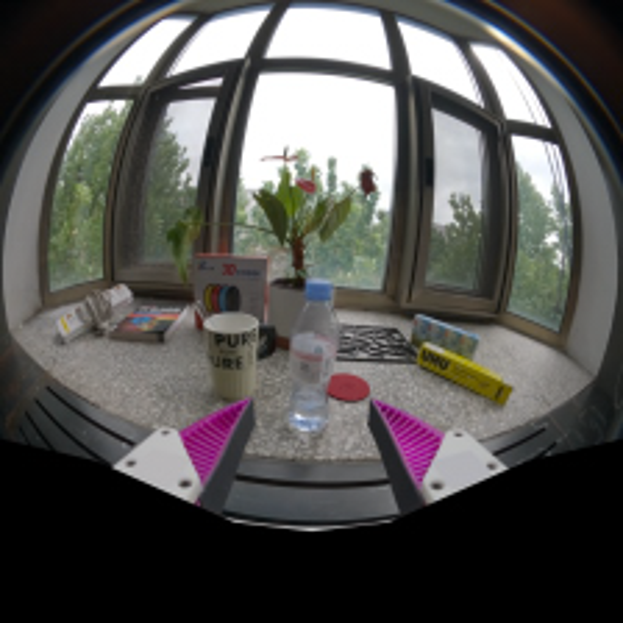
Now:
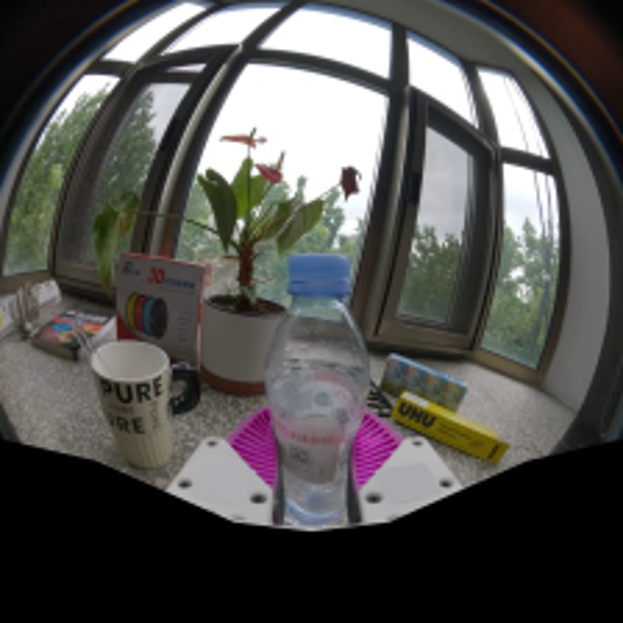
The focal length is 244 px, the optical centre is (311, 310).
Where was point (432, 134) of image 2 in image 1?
[440, 116]
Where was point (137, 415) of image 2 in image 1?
[240, 355]
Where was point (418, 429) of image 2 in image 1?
[436, 371]
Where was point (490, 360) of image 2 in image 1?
[517, 323]
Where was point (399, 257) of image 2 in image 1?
[421, 234]
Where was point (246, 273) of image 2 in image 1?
[298, 260]
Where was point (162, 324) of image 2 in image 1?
[236, 304]
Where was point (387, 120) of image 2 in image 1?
[397, 111]
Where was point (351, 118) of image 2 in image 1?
[365, 114]
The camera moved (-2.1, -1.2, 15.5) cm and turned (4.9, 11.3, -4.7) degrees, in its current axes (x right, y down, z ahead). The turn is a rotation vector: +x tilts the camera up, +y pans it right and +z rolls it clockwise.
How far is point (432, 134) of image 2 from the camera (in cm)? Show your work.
Same point in image 1: (440, 116)
Lens distortion: too large to triangulate
Depth ≈ 73.3 cm
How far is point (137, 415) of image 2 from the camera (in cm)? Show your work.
Same point in image 1: (240, 355)
Lens distortion: too large to triangulate
Depth ≈ 16.2 cm
